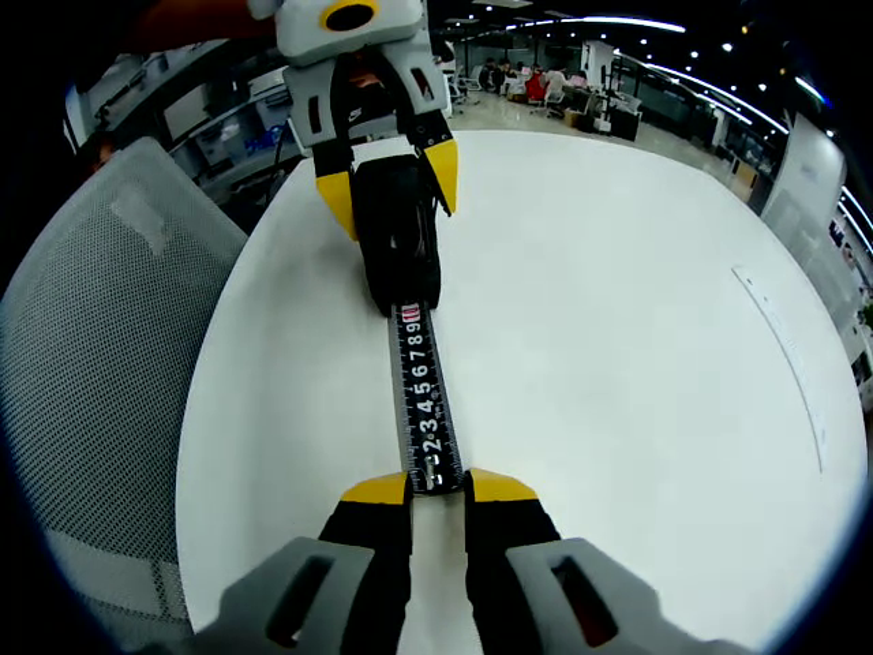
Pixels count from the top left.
The tape measure at [434, 470] appears at a camera distance of 0.11 m.
